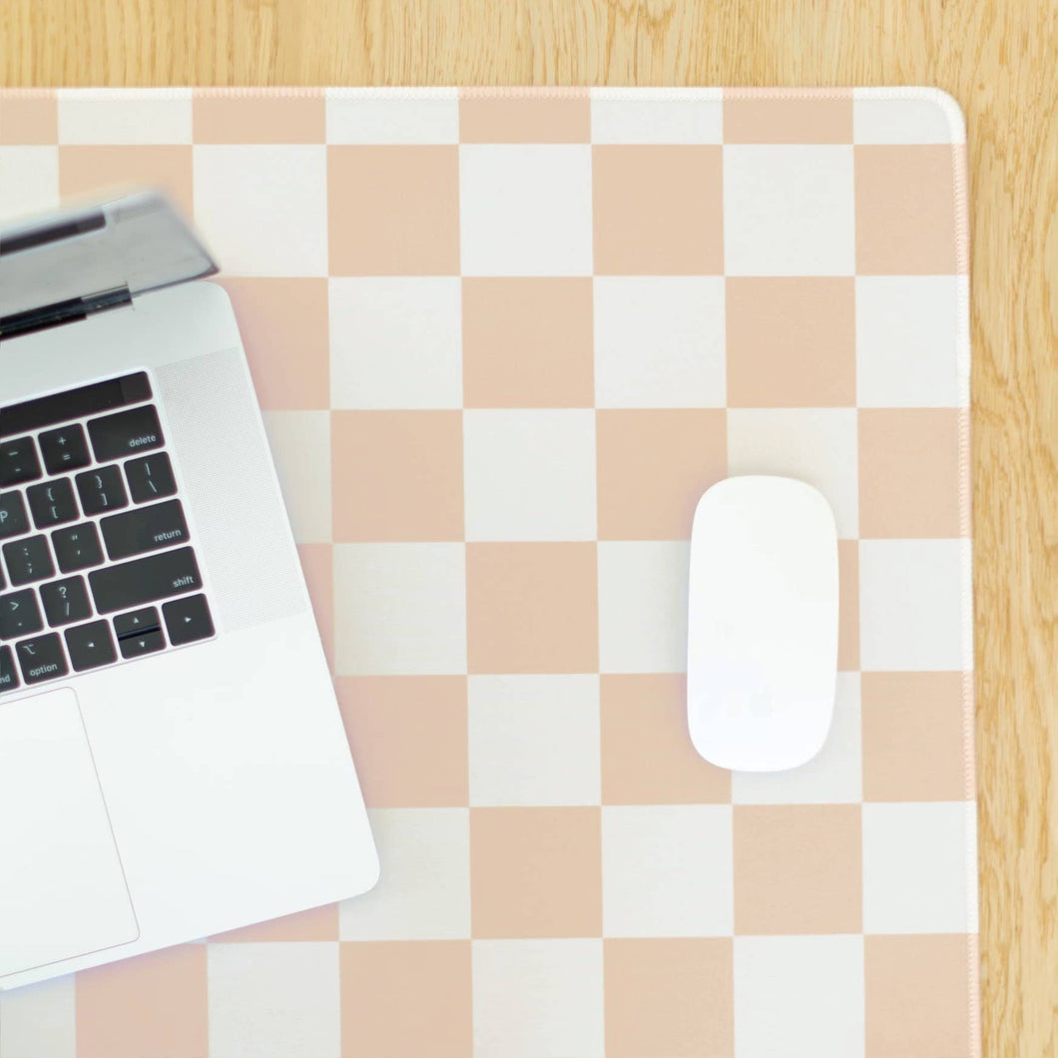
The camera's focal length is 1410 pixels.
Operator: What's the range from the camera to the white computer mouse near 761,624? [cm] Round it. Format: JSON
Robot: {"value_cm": 54}
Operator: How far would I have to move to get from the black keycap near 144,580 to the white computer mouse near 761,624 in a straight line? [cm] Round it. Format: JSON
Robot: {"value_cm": 23}
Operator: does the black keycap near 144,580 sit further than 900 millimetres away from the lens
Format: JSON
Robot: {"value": false}
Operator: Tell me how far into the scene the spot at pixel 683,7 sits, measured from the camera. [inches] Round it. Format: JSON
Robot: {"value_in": 22}
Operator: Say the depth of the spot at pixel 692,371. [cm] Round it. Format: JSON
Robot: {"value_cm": 57}
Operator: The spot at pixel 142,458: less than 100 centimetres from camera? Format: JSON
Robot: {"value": true}
